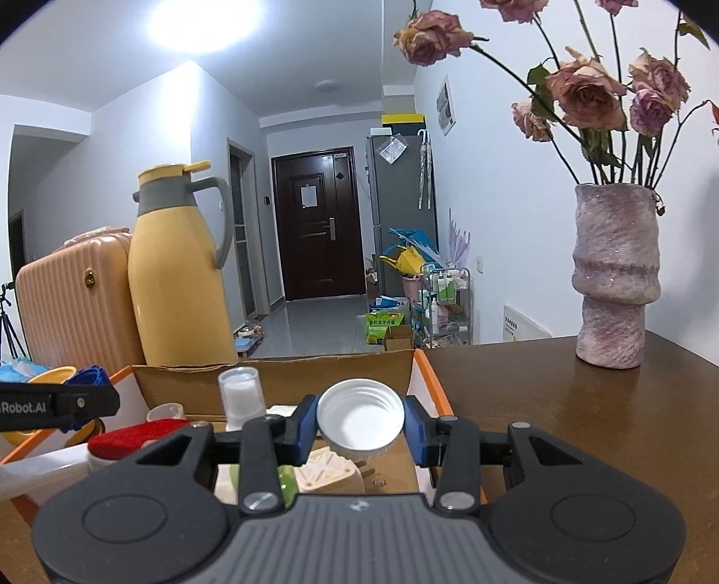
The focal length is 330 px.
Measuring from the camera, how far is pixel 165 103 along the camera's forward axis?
208.4 centimetres

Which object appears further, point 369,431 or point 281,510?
point 369,431

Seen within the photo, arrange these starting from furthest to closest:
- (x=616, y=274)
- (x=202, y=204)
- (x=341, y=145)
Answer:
1. (x=341, y=145)
2. (x=202, y=204)
3. (x=616, y=274)

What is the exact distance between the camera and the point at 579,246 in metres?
0.366

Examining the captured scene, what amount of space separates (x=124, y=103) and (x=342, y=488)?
12.125ft

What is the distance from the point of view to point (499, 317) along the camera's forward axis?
4.765 feet

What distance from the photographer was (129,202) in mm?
2328

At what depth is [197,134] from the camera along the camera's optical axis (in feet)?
7.577

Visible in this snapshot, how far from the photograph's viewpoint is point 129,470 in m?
0.056

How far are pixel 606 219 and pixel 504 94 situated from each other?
1.043 m

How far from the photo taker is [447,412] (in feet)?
0.641

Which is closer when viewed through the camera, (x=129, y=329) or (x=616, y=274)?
(x=616, y=274)

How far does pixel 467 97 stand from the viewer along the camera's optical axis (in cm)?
138.5

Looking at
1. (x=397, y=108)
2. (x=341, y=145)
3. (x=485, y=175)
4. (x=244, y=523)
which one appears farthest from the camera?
(x=341, y=145)

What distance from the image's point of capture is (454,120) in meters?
1.680

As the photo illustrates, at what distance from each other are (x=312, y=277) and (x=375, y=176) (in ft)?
7.127

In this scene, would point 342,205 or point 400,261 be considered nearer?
point 400,261

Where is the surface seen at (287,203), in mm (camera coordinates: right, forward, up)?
(-1024, 4386, 1694)

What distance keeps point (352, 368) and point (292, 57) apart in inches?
132.45

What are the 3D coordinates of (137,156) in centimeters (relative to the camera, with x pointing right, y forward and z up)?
(-199.6, 221.1, 150.6)

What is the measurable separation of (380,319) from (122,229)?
2318 mm

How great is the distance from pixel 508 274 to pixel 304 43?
2690 millimetres

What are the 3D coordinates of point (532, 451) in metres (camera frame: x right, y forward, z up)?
(0.043, 0.072, -0.032)
